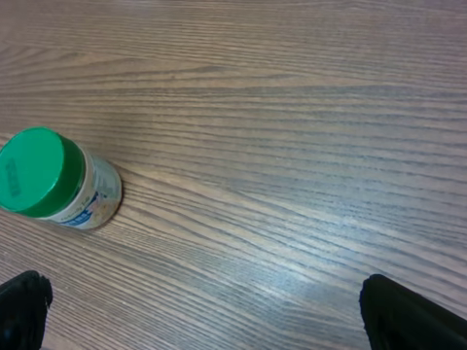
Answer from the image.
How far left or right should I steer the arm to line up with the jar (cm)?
10.9 to the left
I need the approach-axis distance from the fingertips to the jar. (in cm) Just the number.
12.1
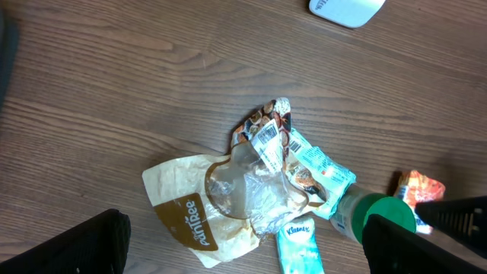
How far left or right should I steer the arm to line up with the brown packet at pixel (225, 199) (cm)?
2.1 to the left
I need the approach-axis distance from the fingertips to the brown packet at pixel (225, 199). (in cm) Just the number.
14.9
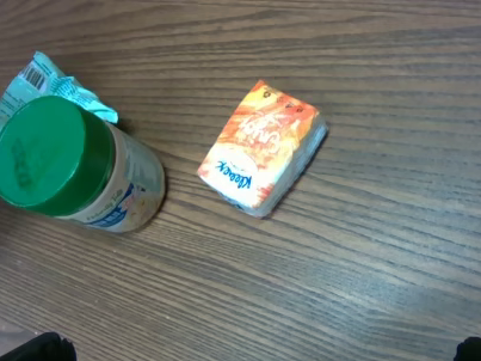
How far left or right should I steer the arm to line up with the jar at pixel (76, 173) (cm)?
10.4 to the left
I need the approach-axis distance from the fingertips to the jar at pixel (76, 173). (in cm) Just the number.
12.3
